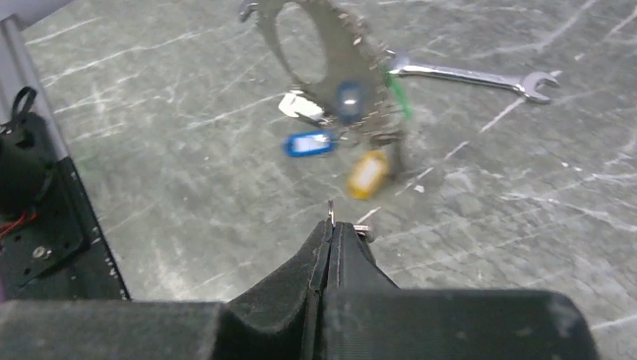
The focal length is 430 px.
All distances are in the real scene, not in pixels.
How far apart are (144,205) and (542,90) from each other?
0.388 metres

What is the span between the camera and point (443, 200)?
351 millimetres

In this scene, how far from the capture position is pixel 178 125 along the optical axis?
457 millimetres

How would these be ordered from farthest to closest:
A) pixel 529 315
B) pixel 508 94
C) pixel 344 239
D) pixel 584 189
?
pixel 508 94, pixel 584 189, pixel 344 239, pixel 529 315

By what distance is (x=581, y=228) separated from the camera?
0.314m

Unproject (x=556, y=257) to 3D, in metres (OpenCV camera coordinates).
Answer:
(0.181, 0.059, 0.310)

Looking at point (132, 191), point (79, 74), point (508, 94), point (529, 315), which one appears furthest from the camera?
point (79, 74)

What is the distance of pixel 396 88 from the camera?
409 millimetres

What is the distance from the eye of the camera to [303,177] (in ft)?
1.288

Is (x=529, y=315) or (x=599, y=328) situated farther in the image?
(x=599, y=328)

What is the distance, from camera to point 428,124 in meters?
0.386

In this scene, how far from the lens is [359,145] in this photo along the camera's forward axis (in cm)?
39.3

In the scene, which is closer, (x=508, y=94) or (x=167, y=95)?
(x=508, y=94)

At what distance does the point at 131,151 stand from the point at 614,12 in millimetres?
504

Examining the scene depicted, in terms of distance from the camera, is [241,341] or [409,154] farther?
[409,154]

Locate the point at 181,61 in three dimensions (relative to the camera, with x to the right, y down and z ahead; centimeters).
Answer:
(-15.5, -13.5, 49.9)

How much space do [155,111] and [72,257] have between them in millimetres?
166

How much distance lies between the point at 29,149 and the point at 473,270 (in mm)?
466

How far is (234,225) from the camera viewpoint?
1.274ft

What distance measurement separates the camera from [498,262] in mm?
319

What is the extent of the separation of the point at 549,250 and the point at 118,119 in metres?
0.444

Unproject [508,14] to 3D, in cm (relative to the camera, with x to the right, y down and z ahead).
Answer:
(19.5, -17.0, 42.1)

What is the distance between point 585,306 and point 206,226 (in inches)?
12.36
